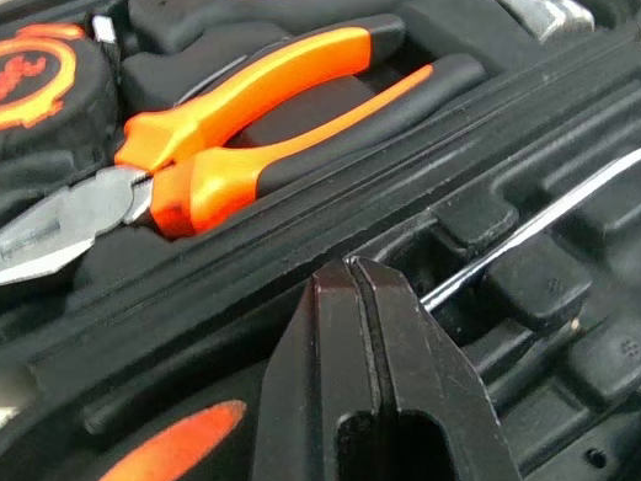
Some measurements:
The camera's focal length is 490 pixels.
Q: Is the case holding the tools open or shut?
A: It is open
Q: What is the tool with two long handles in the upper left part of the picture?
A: A pair of pliers
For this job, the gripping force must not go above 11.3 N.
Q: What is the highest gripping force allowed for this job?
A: The highest gripping force allowed is 11.3 N.
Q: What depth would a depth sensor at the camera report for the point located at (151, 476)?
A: roughly 7.0 centimeters
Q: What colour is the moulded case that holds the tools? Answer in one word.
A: Black
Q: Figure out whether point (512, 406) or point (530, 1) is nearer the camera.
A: point (512, 406)
